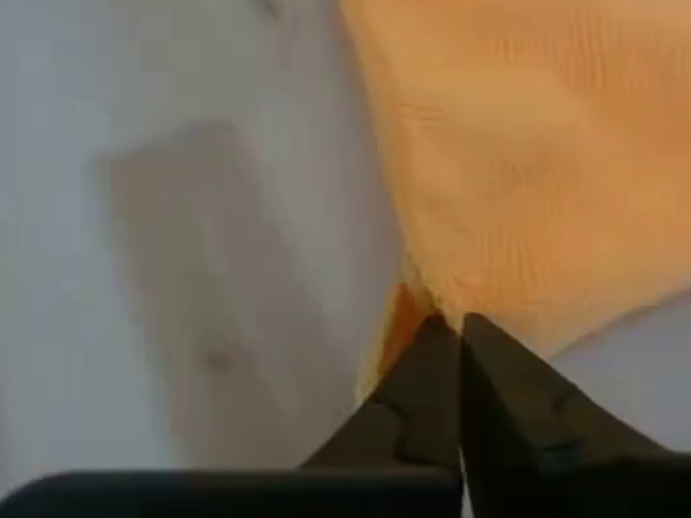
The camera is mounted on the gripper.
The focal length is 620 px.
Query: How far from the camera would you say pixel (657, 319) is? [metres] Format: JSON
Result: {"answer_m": 0.126}
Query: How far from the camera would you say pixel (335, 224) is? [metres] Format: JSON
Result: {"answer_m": 0.138}
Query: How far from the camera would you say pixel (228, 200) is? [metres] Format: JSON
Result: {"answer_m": 0.142}
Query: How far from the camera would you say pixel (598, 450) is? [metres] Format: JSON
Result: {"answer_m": 0.060}
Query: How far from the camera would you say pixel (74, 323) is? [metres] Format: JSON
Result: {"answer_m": 0.138}
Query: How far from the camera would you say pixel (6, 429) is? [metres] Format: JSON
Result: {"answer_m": 0.133}
